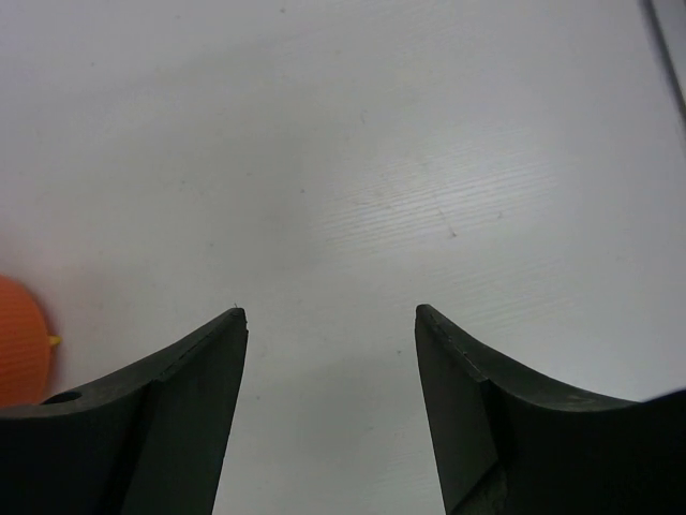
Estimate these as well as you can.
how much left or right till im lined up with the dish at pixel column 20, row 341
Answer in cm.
Seen from the wrist camera, the dish at pixel column 20, row 341 is offset from the fingertips by 24 centimetres to the left.
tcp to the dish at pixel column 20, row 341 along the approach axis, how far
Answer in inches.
Moving straight along its axis, the tool tip reaches the level of the dish at pixel column 20, row 341 after 3 inches.
